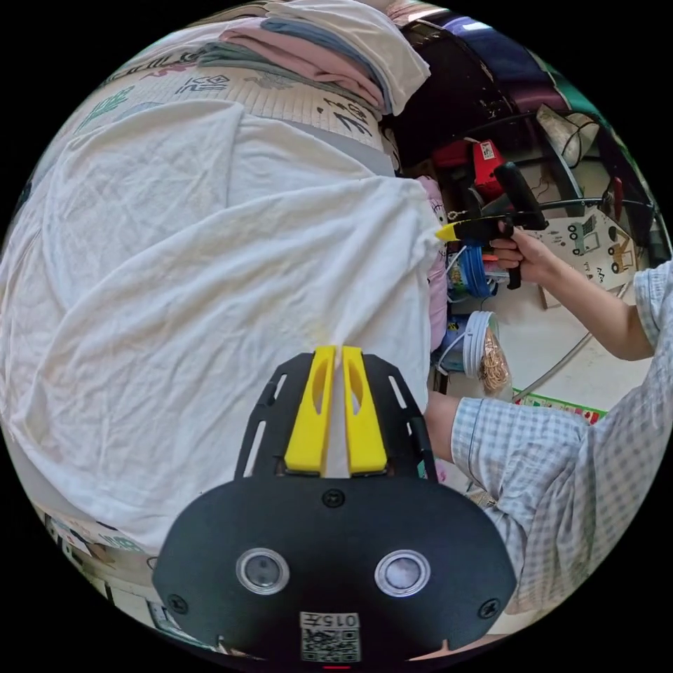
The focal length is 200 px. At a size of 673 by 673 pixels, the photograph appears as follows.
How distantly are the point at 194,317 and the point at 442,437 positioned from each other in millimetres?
461

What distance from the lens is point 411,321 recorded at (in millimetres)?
254

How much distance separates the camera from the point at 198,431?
133 millimetres

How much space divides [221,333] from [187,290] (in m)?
0.044

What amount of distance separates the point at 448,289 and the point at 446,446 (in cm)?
88.8

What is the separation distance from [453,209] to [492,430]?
38.54 inches

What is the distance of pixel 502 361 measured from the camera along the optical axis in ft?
2.279

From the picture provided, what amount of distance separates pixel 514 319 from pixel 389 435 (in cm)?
123.4

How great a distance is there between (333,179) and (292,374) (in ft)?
0.717

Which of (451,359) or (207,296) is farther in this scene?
(451,359)

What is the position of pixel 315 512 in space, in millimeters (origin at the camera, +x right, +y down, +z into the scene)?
(-7, 46, 42)

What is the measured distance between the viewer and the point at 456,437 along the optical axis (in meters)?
0.332

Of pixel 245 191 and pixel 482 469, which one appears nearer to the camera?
pixel 245 191

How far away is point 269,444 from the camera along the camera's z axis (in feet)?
0.214

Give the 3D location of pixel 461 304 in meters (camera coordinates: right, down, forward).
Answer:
(0.752, -0.235, 1.057)

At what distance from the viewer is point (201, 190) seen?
11.2cm

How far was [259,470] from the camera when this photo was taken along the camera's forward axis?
5.6 cm

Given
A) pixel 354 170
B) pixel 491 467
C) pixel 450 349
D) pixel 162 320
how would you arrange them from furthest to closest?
pixel 450 349
pixel 491 467
pixel 354 170
pixel 162 320

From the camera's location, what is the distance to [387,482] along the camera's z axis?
0.161 feet

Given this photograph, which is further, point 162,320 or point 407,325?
point 407,325

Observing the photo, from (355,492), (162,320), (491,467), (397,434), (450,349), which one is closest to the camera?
(355,492)

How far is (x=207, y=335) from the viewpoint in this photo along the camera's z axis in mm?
136

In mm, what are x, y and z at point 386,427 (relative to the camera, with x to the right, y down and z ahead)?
(19, 33, 73)
